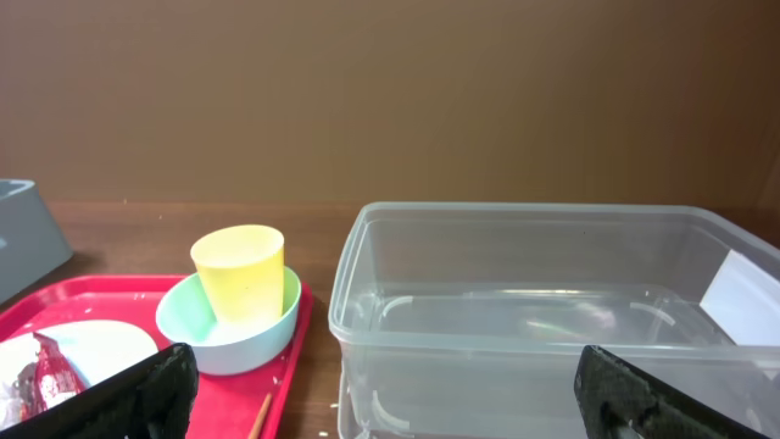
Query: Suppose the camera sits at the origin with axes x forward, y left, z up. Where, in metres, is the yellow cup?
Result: (0.336, 0.127, -0.032)
